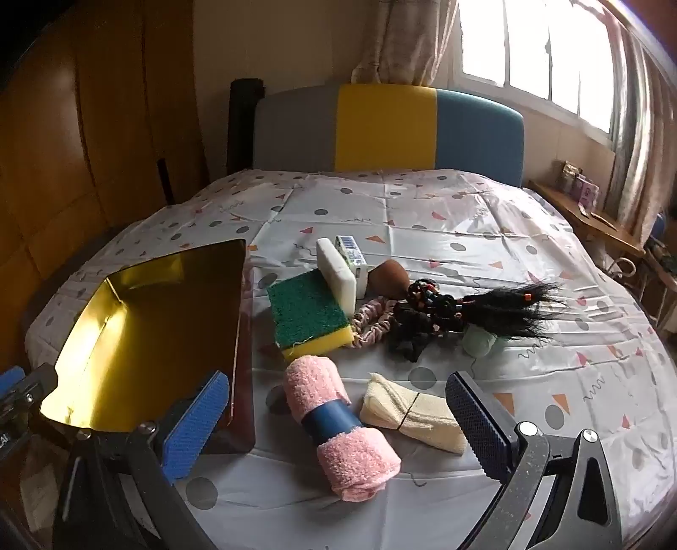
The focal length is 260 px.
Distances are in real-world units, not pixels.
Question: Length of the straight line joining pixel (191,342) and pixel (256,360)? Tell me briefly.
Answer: About 9.4 cm.

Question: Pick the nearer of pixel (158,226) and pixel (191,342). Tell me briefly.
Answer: That's pixel (191,342).

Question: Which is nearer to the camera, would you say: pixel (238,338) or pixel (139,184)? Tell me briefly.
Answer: Going with pixel (238,338).

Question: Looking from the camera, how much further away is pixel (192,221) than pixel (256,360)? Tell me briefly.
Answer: Pixel (192,221) is farther by 30.2 cm.

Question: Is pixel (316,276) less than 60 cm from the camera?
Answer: Yep.

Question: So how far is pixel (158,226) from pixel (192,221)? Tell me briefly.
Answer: Looks like 13.1 cm.

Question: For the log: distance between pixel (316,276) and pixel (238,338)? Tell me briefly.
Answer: Close to 12.3 cm.

